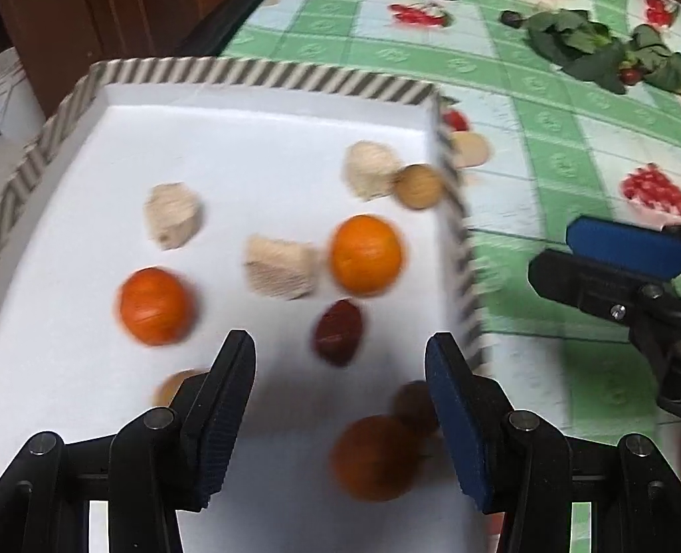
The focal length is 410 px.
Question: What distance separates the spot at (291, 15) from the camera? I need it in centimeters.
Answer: 34.1

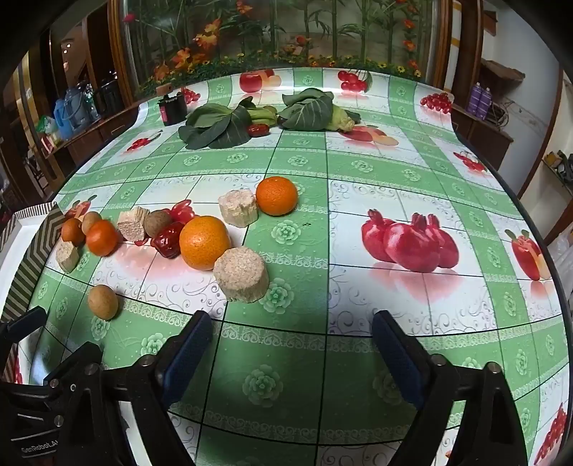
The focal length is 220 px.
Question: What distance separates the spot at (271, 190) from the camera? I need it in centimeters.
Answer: 15.1

